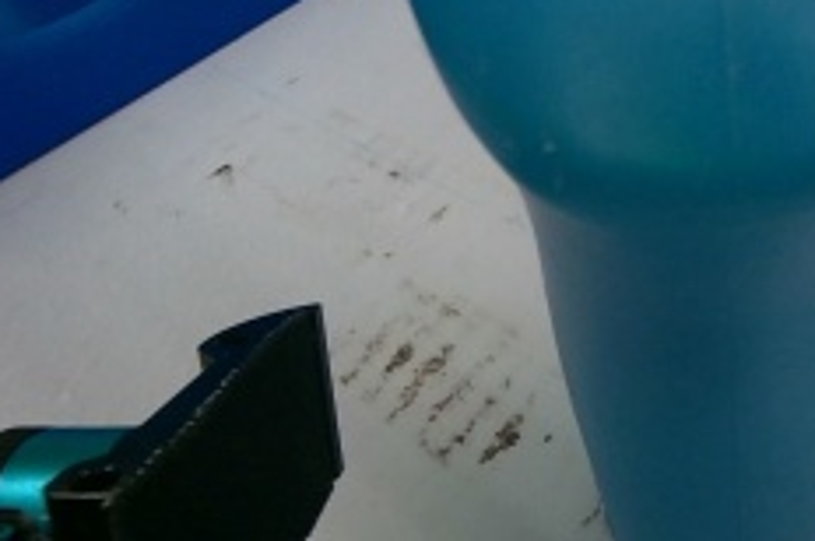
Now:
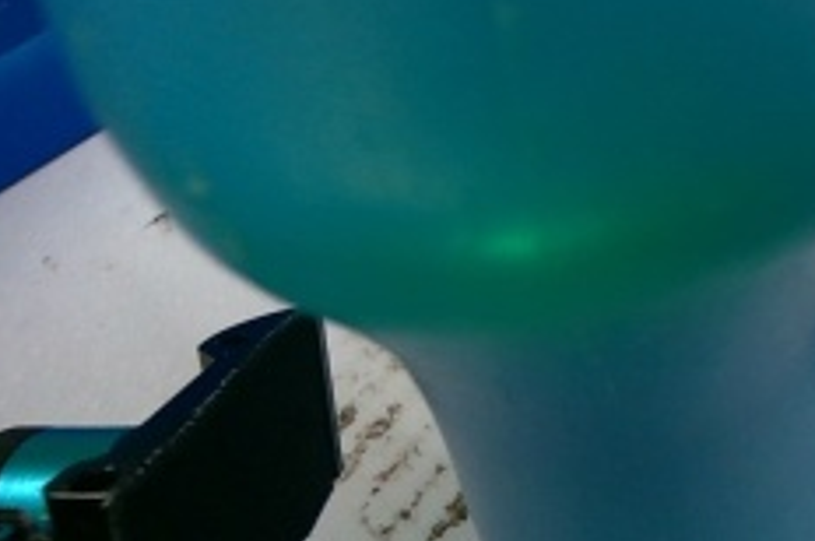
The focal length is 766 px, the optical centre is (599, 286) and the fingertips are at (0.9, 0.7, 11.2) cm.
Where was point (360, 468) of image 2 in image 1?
[418, 399]
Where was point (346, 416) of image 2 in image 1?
[403, 353]
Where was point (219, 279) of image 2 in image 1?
[282, 229]
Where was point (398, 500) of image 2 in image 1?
[453, 427]
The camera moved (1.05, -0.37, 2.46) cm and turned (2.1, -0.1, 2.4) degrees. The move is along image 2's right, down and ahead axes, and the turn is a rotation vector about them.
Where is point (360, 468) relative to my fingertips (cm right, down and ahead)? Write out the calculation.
Same point in image 1: (418, 399)
Lens distortion: small
With the camera's turn undone = (418, 399) rotated by (-2.1, 0.1, -2.4) degrees = (424, 435)
Disparity in x = 424 - 360 = 64 px
Pixels from centre = 424 - 599 = -175 px
Depth = (focal length * move right - pixels from centre * move ahead) / disparity = (766 * 1.05 - (-175) * 2.46) / 64 = (804.3 - (-430.5)) / 64 = 1234.8 / 64 = 19.3 cm
Right of the camera = (x - centre x) * depth / focal length = (360 - 599) * 19.3 / 766 = -6.0 cm
Down from the camera = (y - centre y) * depth / focal length = (468 - 286) * 19.3 / 766 = 4.6 cm
Offset = (right, down, depth) - fingertips = (-6.0, 4.6, 19.3) - (0.9, 0.7, 11.2) = (-6.9, 3.9, 8.1) cm
Would the fingertips close on that exact spot? no
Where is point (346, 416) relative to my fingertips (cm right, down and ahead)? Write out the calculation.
Same point in image 1: (403, 353)
Lens distortion: small
With the camera's turn undone = (403, 353) rotated by (-2.1, 0.1, -2.4) degrees = (407, 390)
Disparity in x = 407 - 346 = 61 px
Pixels from centre = 407 - 599 = -192 px
Depth = (focal length * move right - pixels from centre * move ahead) / disparity = (766 * 1.05 - (-192) * 2.46) / 61 = (804.3 - (-472.32)) / 61 = 1276.62 / 61 = 20.9 cm
Right of the camera = (x - centre x) * depth / focal length = (346 - 599) * 20.9 / 766 = -6.9 cm
Down from the camera = (y - centre y) * depth / focal length = (416 - 286) * 20.9 / 766 = 3.5 cm
Offset = (right, down, depth) - fingertips = (-6.9, 3.5, 20.9) - (0.9, 0.7, 11.2) = (-7.8, 2.8, 9.7) cm
Would the fingertips close on that exact spot? no
